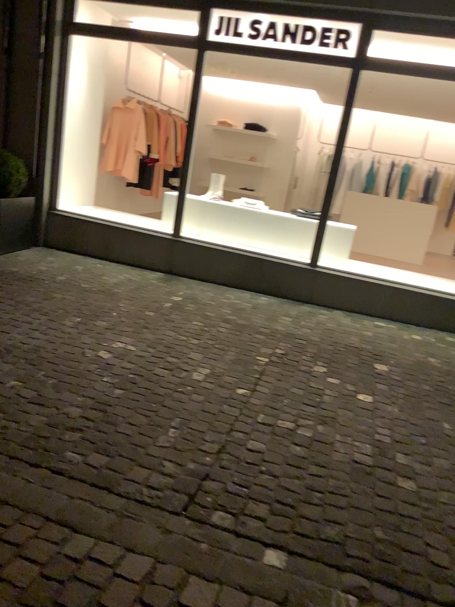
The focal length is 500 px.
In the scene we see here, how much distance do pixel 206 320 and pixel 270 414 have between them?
149 cm

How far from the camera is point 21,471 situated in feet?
6.76

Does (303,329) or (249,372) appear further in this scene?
(303,329)

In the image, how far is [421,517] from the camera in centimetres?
216

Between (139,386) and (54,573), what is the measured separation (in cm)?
137

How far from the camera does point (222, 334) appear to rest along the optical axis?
393cm

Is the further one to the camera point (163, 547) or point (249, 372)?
point (249, 372)

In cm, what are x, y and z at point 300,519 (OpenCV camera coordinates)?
(30, 91, 205)

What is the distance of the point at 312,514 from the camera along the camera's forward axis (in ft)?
6.82

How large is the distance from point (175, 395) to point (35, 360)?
0.89 m

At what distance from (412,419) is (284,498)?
1219 mm

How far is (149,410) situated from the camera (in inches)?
105

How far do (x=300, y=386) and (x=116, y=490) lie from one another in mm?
1551

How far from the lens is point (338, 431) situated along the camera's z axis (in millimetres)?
2760

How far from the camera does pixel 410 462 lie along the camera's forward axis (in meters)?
2.55

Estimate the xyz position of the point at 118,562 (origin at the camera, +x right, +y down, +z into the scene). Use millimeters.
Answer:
(-366, 896, 1692)

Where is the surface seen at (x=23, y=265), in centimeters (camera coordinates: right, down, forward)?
(-201, -31, 495)

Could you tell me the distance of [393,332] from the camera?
4.65 meters

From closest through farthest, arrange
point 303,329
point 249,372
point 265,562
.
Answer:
1. point 265,562
2. point 249,372
3. point 303,329

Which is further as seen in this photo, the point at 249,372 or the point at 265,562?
the point at 249,372

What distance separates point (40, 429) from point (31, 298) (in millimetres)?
1924

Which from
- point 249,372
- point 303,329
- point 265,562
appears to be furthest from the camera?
point 303,329

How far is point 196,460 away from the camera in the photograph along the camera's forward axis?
2.32m
